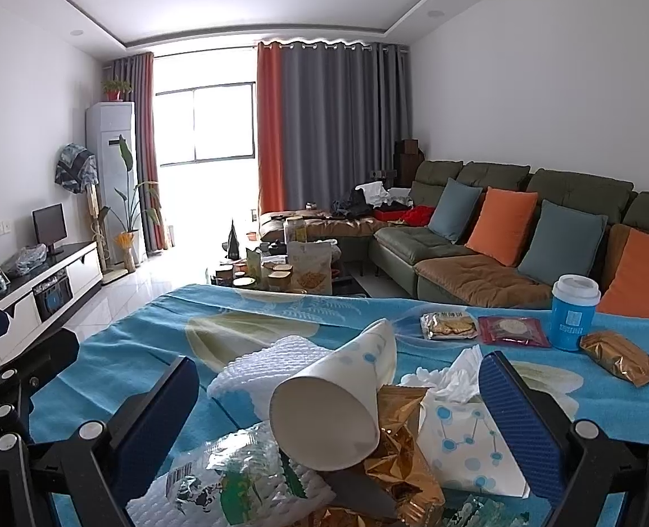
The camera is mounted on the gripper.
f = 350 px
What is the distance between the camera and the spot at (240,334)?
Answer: approximately 14.3 inches
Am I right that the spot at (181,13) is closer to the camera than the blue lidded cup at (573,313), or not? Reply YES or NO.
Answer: NO
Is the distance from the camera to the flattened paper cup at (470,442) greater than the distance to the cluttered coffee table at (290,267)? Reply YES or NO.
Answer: NO
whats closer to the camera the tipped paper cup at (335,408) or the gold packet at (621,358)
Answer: the tipped paper cup
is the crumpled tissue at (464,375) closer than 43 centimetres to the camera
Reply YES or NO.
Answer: YES
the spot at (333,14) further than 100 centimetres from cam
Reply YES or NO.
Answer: YES
